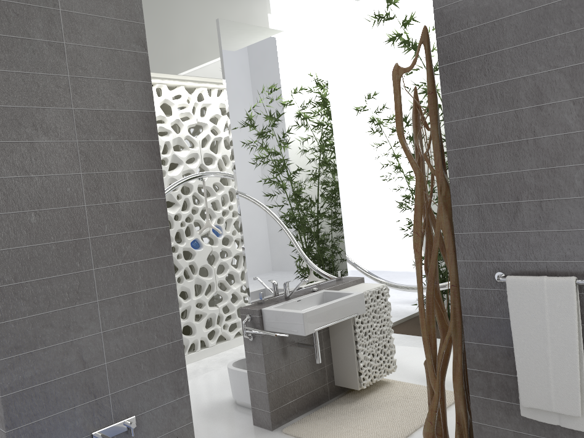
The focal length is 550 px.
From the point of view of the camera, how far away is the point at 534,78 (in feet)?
7.56

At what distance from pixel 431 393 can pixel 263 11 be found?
515cm

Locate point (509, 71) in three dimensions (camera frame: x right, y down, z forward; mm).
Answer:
(944, -642, 2377)

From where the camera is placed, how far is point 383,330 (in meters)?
4.27

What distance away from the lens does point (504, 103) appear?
7.89 feet

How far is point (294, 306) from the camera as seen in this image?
153 inches

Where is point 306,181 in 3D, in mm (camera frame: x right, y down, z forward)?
(111, -293, 4294)

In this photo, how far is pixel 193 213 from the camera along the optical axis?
250 inches

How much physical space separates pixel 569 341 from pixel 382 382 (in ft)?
7.71

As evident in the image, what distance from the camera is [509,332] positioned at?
250 centimetres

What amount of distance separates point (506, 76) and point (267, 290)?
223 centimetres

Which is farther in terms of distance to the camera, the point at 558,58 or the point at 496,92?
the point at 496,92

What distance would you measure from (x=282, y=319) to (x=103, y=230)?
62.7 inches

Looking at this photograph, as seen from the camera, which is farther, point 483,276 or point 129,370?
point 483,276

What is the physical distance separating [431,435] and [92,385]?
1.76 m

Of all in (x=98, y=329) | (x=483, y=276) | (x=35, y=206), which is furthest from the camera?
(x=483, y=276)

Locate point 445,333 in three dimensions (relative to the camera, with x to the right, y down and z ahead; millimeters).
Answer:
(851, 634, 3022)

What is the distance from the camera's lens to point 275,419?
12.4 feet

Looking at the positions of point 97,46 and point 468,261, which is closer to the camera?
point 97,46

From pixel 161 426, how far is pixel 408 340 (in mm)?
4059

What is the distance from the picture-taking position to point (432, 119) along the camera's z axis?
2.79 meters

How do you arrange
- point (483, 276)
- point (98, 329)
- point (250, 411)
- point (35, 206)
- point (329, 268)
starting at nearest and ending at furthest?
point (35, 206) < point (98, 329) < point (483, 276) < point (250, 411) < point (329, 268)

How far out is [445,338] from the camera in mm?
2835
